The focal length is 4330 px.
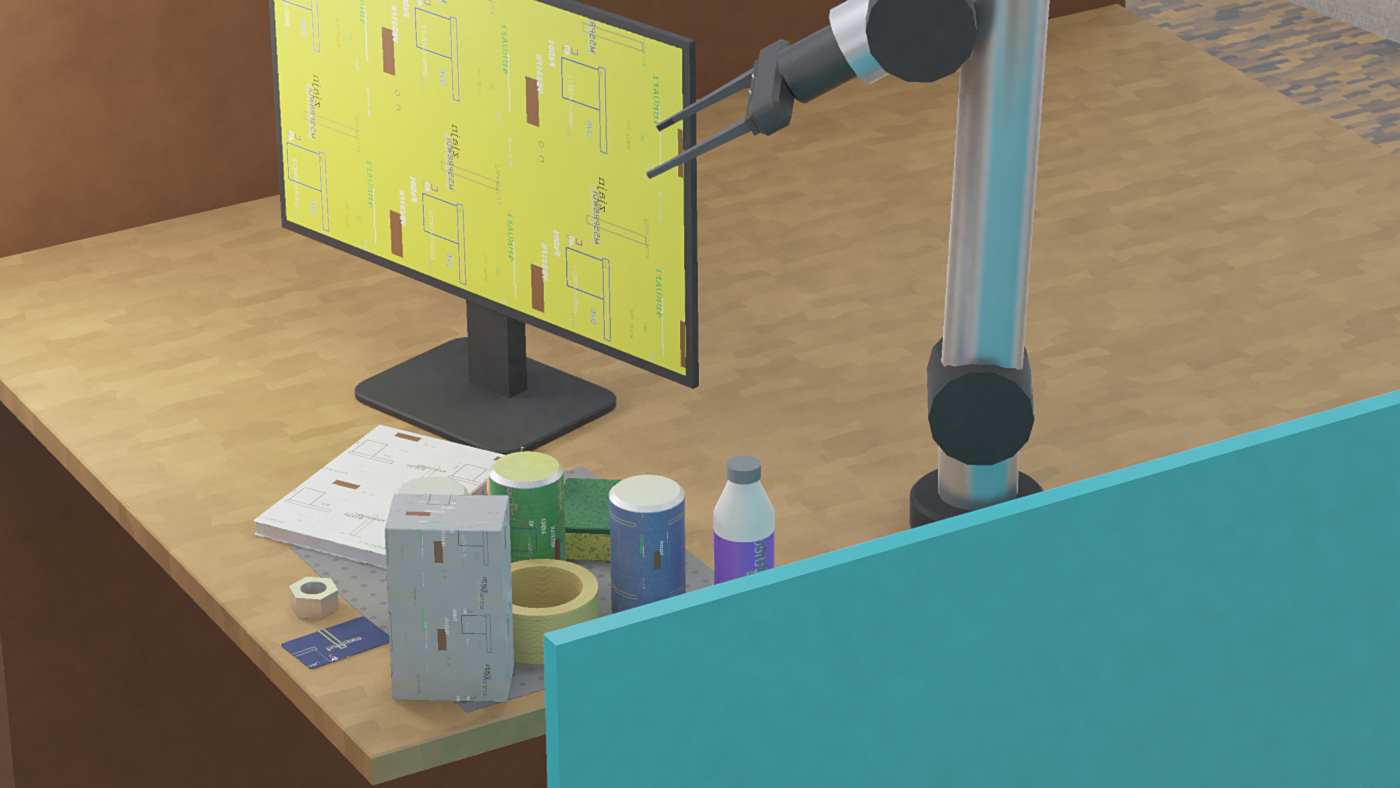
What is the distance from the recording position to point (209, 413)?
419.3 cm

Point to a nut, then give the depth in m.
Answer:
(313, 597), 3.821 m

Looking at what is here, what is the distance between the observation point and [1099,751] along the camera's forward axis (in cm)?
353.0

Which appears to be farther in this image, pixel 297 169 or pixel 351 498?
pixel 297 169

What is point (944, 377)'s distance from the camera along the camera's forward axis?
3869 mm

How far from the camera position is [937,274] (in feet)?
14.650

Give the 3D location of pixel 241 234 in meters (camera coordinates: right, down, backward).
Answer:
(-0.484, -0.168, -4.570)

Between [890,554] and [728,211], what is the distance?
4.342 ft

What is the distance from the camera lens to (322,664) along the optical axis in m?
3.753

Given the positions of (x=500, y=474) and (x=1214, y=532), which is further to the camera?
(x=500, y=474)

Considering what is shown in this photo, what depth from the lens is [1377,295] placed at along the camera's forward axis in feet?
14.470

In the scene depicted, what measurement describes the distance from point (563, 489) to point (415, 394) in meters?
0.418

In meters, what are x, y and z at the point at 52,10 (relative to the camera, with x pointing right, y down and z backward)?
(-0.664, -0.393, -4.441)

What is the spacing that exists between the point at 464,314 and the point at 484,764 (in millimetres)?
888

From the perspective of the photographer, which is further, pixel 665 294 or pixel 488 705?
pixel 665 294

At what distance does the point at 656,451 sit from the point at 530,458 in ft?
0.982

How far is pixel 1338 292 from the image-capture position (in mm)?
4418

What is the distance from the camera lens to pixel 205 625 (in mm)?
4832

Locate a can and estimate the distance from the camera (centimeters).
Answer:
(646, 541), 376.3 centimeters
